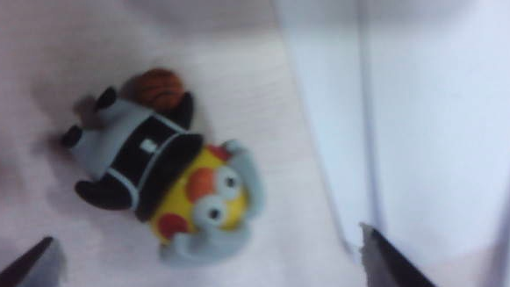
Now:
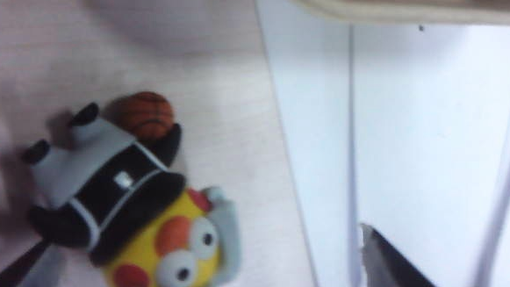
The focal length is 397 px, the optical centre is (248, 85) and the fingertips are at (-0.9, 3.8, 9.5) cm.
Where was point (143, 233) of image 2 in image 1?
[174, 186]
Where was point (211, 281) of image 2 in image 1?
[240, 217]
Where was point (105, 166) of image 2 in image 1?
[131, 137]
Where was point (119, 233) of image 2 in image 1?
[154, 190]
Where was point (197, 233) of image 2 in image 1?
[220, 179]
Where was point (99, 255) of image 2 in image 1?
[142, 211]
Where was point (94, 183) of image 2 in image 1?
[124, 153]
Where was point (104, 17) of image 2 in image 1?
[132, 1]
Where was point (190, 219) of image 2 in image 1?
[212, 169]
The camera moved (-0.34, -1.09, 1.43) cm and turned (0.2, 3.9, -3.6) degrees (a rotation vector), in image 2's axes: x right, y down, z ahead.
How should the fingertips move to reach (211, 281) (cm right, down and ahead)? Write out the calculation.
Match in image 1: (240, 217)
Lens distortion: small
Without the rotation = (240, 217) rotated by (-0.2, -3.9, 3.6) degrees = (204, 218)
Disparity in y = 218 − 281 = -63 px
Pixels from centre = 218 − 85 = 133 px
Depth = (focal length × move down − pixels from centre × move ahead) / disparity = (397 × (-1.09) − 133 × 1.43) / (-63) = (-432.73 − 190.19) / (-63) = -622.92 / (-63) = 9.9 cm
Right of the camera = (x − centre x) × depth / focal length = (211 − 248) × 9.9 / 397 = -0.9 cm
Down from the camera = (y − centre y) × depth / focal length = (281 − 85) × 9.9 / 397 = 4.9 cm
Offset = (right, down, depth) − fingertips = (-0.9, 4.9, 9.9) − (-0.9, 3.8, 9.5) = (0.0, 1.1, 0.4) cm
Between the fingers? maybe
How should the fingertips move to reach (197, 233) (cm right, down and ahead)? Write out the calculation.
Match in image 1: (220, 179)
Lens distortion: small
Without the rotation = (220, 179) rotated by (-0.2, -3.9, 3.6) degrees = (187, 178)
Disparity in y = 178 − 233 = -55 px
Pixels from centre = 178 − 85 = 93 px
Depth = (focal length × move down − pixels from centre × move ahead) / disparity = (397 × (-1.09) − 93 × 1.43) / (-55) = (-432.73 − 132.99) / (-55) = -565.72 / (-55) = 10.3 cm
Right of the camera = (x − centre x) × depth / focal length = (197 − 248) × 10.3 / 397 = -1.3 cm
Down from the camera = (y − centre y) × depth / focal length = (233 − 85) × 10.3 / 397 = 3.8 cm
Offset = (right, down, depth) − fingertips = (-1.3, 3.8, 10.3) − (-0.9, 3.8, 9.5) = (-0.4, 0.0, 0.8) cm
Between the fingers? maybe
